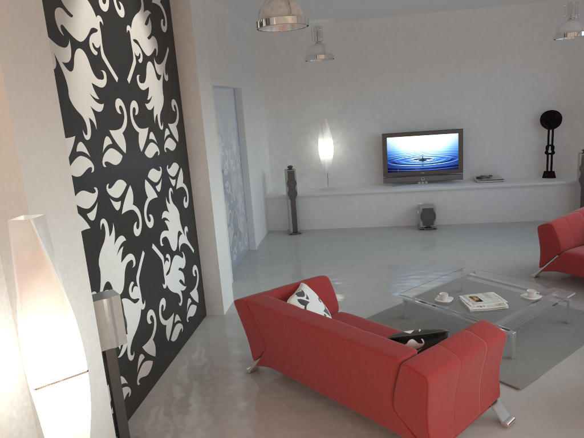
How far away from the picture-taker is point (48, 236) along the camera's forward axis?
2.23m

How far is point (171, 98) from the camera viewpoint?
15.7 ft

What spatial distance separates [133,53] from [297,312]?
7.92 ft

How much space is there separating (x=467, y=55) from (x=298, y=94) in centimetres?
294

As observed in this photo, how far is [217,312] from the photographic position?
18.1ft

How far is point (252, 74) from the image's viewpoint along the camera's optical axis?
8.30 metres

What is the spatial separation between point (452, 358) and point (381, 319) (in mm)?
2185

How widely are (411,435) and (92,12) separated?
3415 millimetres

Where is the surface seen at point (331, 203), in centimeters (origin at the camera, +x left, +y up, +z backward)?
(-69, 27, -882)

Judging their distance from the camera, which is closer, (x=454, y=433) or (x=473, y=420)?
(x=454, y=433)

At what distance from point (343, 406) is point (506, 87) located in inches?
271

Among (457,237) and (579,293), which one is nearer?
(579,293)

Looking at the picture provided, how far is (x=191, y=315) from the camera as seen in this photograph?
5069 millimetres

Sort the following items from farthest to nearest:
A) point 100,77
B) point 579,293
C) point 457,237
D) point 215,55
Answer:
1. point 457,237
2. point 215,55
3. point 579,293
4. point 100,77

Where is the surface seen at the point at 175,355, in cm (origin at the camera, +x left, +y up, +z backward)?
(106, -125, -464)

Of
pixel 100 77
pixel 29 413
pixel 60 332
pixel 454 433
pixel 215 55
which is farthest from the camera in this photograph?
pixel 215 55

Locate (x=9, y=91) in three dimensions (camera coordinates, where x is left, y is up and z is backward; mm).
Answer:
(1295, 584, -2318)

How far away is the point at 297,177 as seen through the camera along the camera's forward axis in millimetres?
9412

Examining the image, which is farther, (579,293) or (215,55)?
(215,55)

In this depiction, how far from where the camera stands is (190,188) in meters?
5.18

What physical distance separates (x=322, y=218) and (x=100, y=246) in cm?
579

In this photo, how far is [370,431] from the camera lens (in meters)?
3.39

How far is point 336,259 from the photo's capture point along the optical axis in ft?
23.4
